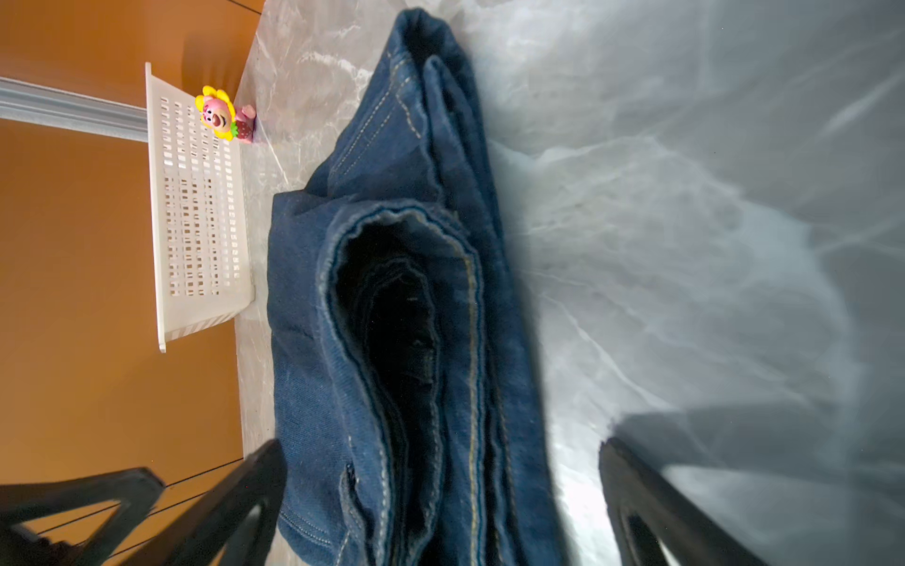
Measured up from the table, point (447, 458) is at 2.3 centimetres.
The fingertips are 4.1 centimetres off the table.
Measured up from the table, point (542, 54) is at 0.0 centimetres.
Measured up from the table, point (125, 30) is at 12.6 centimetres.
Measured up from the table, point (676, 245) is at 0.0 centimetres.
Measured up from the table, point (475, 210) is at 1.6 centimetres.
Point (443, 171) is 2.1 centimetres above the table.
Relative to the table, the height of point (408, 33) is 2.7 centimetres.
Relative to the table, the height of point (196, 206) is 6.3 centimetres.
